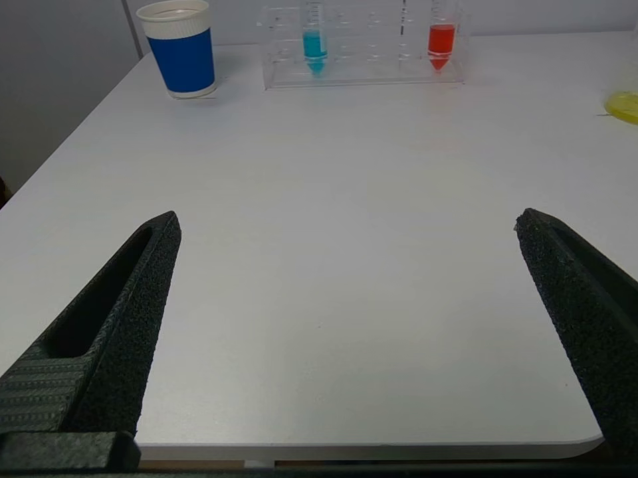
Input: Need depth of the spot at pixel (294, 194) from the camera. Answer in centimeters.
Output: Roughly 34.8cm.
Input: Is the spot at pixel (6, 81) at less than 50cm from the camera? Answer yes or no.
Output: no
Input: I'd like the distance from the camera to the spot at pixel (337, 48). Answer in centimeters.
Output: I'd say 51.2cm.
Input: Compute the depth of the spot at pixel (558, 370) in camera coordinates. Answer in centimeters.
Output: It's 22.3cm away.
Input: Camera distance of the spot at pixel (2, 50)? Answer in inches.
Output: Around 29.1in.
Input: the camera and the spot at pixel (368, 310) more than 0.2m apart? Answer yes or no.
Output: yes
